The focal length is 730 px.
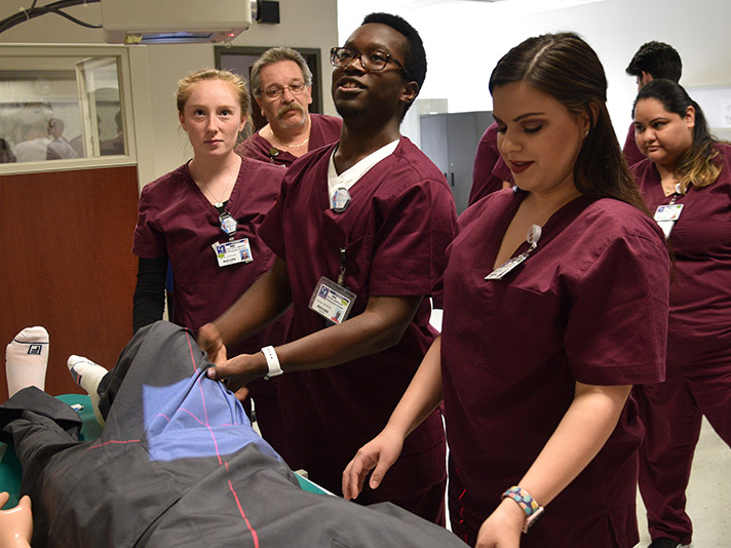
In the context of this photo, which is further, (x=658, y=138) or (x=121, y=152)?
(x=121, y=152)

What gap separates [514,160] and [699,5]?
7.05 meters

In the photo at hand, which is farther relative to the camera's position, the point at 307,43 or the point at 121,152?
the point at 307,43

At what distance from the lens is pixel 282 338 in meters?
2.13

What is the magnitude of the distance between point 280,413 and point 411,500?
1.80 feet

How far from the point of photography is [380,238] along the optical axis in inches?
60.8

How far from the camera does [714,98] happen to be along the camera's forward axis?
7045 mm

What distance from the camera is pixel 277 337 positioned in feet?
6.95

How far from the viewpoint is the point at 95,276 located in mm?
3003

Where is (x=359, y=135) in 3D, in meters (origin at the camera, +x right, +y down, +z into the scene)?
(-0.01, -0.30, 1.61)

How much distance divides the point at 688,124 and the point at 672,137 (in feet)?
0.22

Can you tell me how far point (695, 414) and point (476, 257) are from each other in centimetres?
158

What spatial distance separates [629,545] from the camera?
1290 millimetres

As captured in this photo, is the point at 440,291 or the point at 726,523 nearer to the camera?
the point at 440,291

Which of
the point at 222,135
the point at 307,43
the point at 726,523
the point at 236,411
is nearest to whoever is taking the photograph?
the point at 236,411

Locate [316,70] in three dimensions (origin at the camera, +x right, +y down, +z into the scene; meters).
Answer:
(-0.32, -1.35, 4.85)

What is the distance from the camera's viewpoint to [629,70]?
127 inches

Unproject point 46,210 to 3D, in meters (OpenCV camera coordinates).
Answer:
(-1.25, -0.25, 2.88)

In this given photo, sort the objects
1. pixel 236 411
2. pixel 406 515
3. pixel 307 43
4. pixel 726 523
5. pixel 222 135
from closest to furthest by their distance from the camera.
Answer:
pixel 406 515 < pixel 236 411 < pixel 222 135 < pixel 726 523 < pixel 307 43

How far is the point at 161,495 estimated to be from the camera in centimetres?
119

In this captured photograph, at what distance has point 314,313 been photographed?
165 cm

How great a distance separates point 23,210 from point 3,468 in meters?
1.43

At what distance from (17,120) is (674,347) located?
99.2 inches
